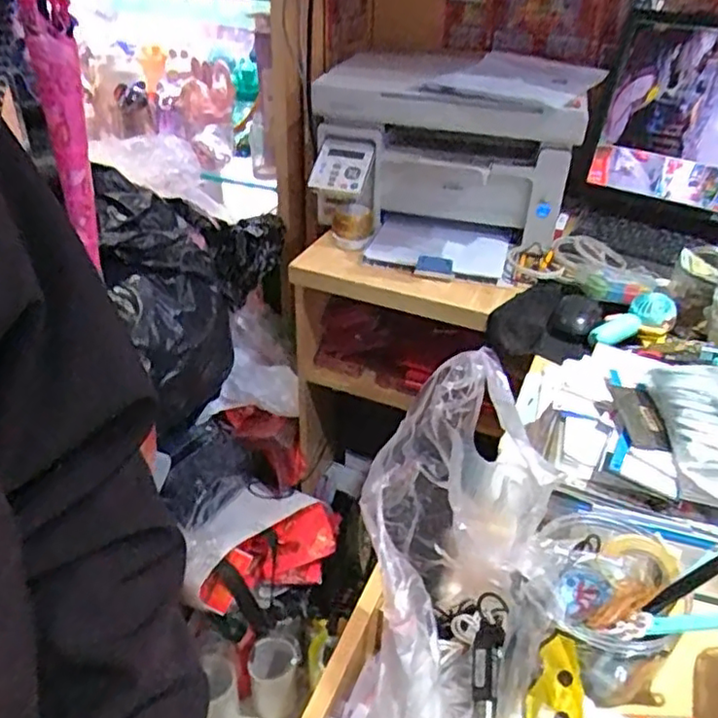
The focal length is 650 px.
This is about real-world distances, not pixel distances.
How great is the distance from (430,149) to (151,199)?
0.500 m

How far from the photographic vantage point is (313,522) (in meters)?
1.263

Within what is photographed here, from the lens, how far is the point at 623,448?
1.916 feet

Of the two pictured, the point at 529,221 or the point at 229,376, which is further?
the point at 229,376

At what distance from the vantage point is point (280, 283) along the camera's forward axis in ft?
4.194

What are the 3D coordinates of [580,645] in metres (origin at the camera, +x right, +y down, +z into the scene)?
(0.156, 0.202, 0.461)

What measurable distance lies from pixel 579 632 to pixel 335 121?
0.835 m

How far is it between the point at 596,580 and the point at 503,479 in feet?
0.381

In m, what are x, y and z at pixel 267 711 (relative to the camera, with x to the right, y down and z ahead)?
(-0.169, 0.647, 1.200)

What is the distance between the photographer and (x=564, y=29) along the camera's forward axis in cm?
111.0

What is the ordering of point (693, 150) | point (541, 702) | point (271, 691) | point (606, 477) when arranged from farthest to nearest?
point (271, 691)
point (693, 150)
point (606, 477)
point (541, 702)

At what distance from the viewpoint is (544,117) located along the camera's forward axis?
89.4 centimetres

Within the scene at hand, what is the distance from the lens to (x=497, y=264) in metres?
1.006

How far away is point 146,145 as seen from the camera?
48.16 inches

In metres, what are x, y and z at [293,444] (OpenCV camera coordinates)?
(-0.125, 0.163, 1.250)

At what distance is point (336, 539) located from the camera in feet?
4.084

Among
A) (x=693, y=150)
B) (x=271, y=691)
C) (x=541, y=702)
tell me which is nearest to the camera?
(x=541, y=702)

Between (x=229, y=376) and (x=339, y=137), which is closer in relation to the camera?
(x=339, y=137)

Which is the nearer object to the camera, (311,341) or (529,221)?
(529,221)

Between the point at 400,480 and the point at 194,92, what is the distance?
3.340 ft

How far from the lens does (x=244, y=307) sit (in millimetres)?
1246

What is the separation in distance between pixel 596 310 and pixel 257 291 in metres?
0.660

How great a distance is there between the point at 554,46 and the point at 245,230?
0.667 meters
